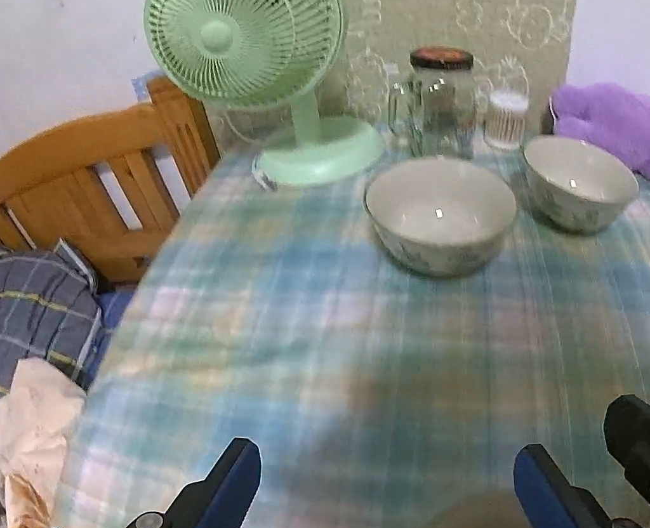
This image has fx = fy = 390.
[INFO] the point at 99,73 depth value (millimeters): 558
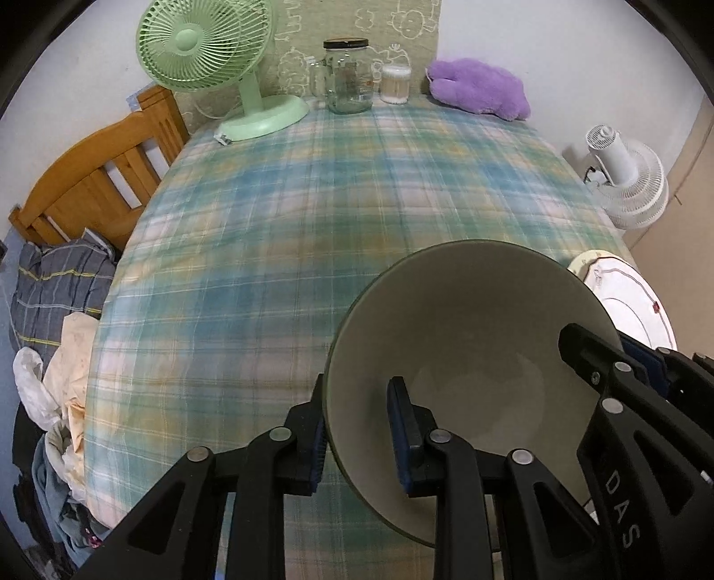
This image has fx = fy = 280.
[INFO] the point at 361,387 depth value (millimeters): 108
